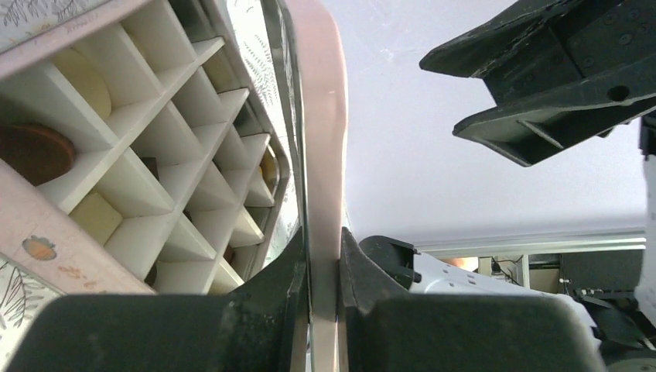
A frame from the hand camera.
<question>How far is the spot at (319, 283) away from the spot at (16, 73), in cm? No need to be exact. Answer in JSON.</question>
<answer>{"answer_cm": 13}</answer>
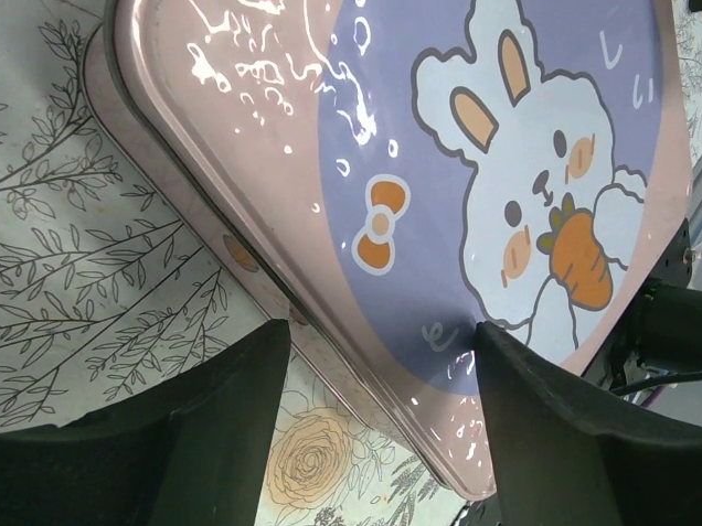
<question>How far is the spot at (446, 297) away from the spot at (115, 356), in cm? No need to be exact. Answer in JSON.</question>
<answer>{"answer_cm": 10}</answer>
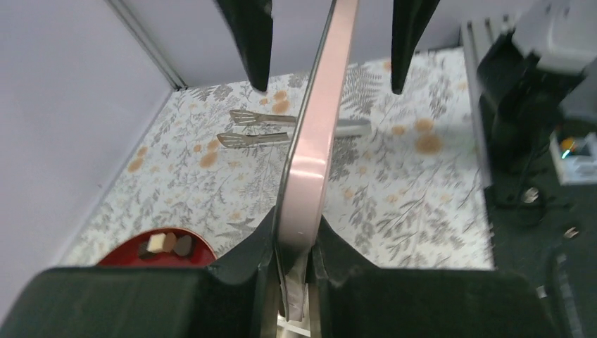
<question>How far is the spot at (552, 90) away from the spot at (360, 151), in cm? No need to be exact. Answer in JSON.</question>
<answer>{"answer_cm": 25}</answer>
